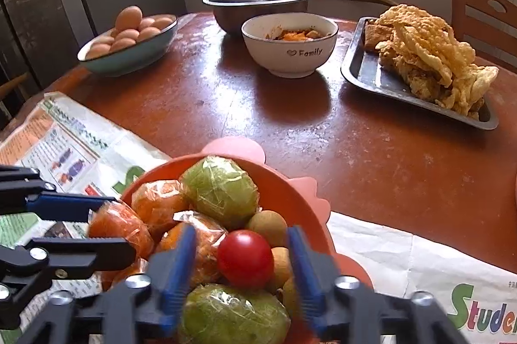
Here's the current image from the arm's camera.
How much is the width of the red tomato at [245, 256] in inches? 1.0 inches
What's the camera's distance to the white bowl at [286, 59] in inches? 10.3 inches
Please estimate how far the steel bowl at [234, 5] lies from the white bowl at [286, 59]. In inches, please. 5.7 inches
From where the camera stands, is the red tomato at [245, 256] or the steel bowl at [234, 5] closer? the red tomato
